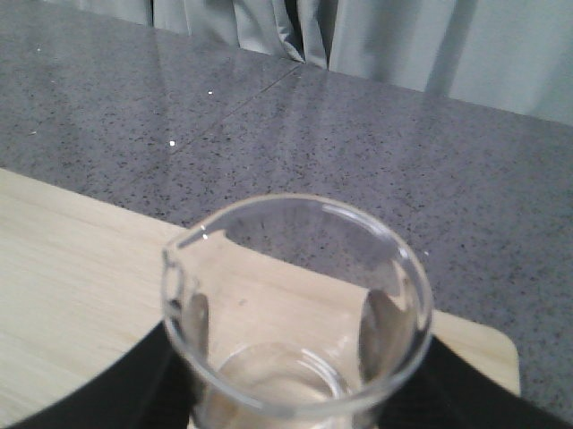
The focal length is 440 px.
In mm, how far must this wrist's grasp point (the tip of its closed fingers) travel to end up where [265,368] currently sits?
17

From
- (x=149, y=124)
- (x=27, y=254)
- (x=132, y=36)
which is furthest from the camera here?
(x=132, y=36)

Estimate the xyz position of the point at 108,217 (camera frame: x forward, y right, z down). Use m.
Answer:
(0.208, -0.086, 0.006)

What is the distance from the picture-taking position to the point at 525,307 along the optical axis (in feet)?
0.703

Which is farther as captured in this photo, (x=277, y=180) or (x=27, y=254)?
(x=277, y=180)

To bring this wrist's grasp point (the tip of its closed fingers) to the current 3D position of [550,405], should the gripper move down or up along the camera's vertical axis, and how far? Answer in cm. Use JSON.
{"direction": "down", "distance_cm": 4.6}

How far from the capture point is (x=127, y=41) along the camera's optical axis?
0.486 m

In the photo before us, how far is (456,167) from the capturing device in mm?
326

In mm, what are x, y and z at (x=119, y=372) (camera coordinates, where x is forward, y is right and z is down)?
(77, -30, 29)

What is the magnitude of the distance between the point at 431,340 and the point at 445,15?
42.4cm

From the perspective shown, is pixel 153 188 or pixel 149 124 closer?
pixel 153 188

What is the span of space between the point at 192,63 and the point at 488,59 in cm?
29.8

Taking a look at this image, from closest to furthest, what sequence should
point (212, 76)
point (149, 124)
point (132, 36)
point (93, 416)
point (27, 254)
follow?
1. point (93, 416)
2. point (27, 254)
3. point (149, 124)
4. point (212, 76)
5. point (132, 36)

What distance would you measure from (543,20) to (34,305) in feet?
1.460

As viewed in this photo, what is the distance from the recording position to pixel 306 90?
0.423m

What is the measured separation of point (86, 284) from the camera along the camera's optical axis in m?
0.174

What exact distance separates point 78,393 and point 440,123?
375 mm

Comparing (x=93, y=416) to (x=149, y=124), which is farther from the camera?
(x=149, y=124)

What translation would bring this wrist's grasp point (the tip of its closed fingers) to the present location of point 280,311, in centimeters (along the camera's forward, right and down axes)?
(0.0, -0.3, -0.3)

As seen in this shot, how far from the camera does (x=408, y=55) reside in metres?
0.461

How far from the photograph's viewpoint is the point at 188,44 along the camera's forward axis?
0.501 m

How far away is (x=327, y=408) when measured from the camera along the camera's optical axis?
6.3 centimetres

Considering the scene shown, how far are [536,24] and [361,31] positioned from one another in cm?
15.9

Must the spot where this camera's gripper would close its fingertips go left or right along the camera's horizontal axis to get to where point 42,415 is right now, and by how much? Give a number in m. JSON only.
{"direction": "left", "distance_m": 0.037}

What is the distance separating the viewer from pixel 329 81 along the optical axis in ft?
1.477

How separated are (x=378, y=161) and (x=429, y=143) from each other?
0.062 meters

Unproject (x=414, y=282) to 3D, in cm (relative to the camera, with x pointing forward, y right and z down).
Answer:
(8.5, 2.4, 1.5)
